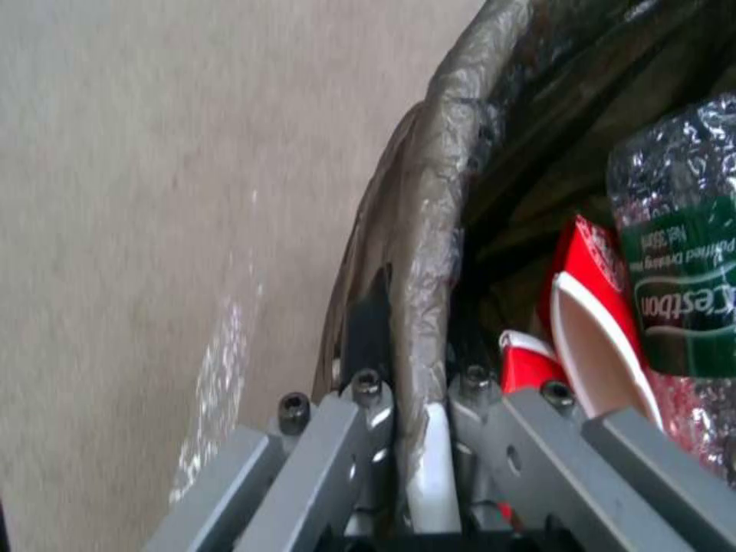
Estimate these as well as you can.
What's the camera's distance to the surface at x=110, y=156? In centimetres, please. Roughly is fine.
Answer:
The camera is 44 centimetres from the surface at x=110, y=156.
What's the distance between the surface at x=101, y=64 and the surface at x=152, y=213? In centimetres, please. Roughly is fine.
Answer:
I'd say 19 centimetres.
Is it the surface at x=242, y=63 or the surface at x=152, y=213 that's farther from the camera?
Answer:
The surface at x=242, y=63 is the farther one.
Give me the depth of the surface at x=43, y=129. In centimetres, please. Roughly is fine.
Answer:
Somewhere near 44 centimetres.
